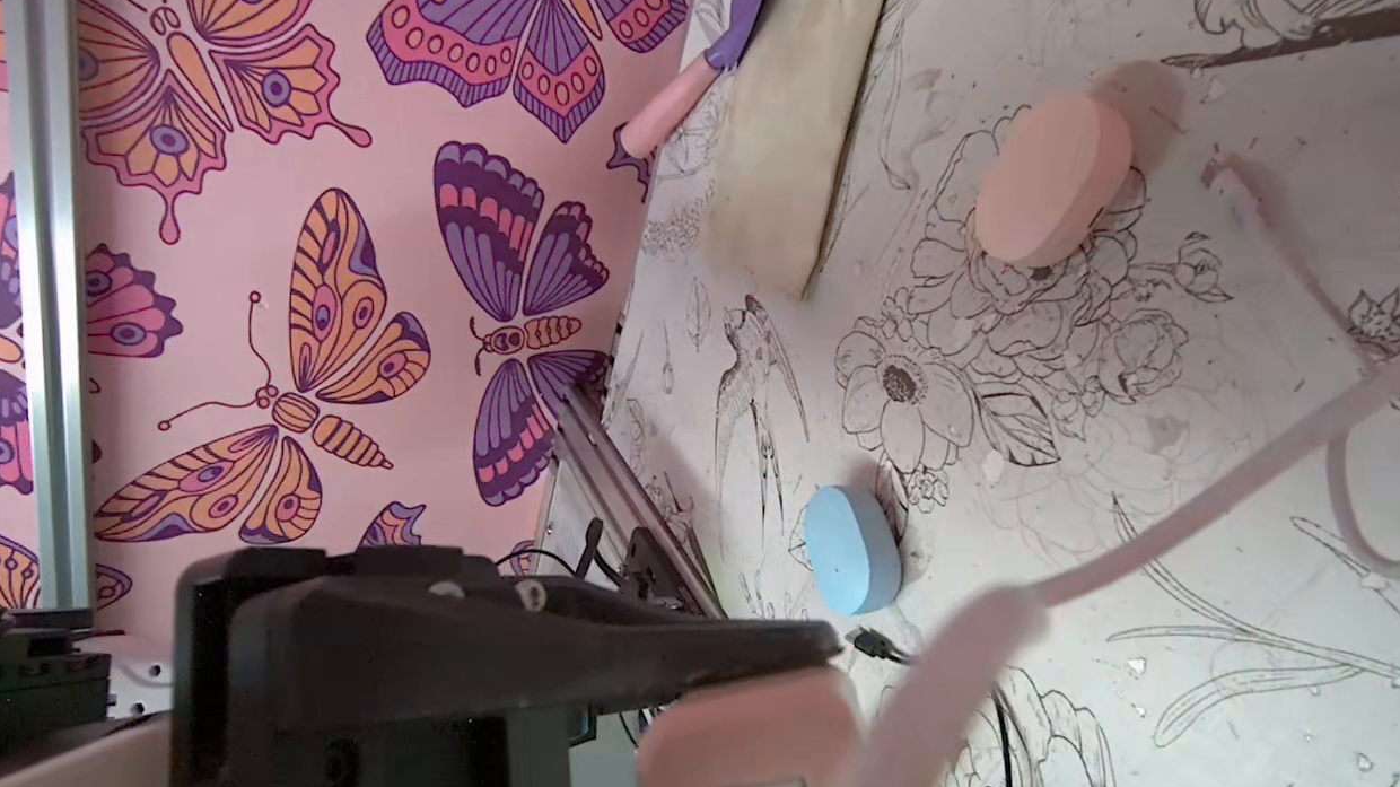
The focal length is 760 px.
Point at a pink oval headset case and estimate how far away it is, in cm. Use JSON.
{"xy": [1056, 175], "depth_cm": 27.0}
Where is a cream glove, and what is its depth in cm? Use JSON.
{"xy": [799, 128], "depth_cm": 42.6}
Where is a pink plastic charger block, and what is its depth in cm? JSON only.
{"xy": [752, 751], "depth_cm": 8.4}
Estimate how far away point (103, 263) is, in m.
0.55
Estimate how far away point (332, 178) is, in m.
0.59
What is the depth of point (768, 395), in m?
0.46
